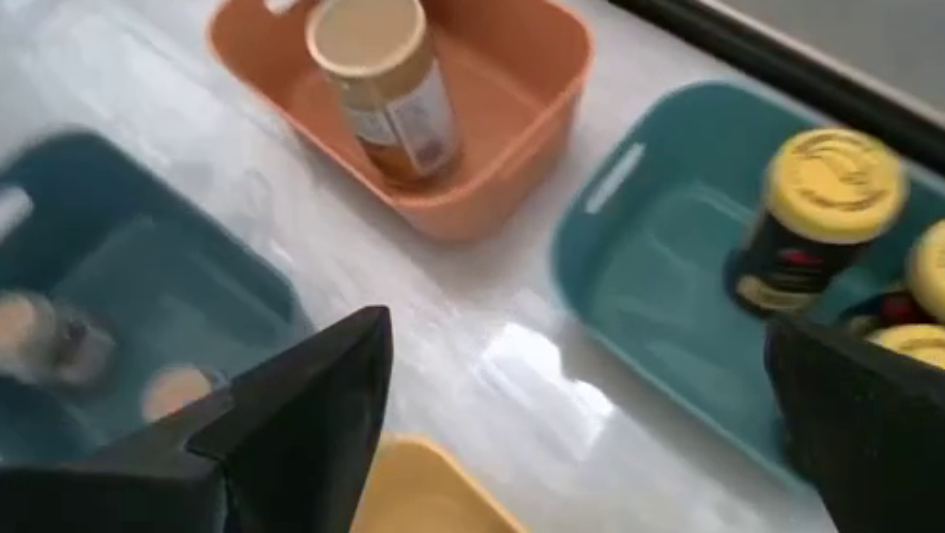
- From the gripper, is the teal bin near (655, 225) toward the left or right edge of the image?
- right
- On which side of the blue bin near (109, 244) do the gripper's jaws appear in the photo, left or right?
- right
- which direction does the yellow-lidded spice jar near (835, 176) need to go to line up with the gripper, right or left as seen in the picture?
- left
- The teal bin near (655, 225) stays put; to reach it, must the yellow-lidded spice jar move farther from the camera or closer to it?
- farther
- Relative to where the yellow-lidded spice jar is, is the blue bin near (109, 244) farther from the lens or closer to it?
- farther
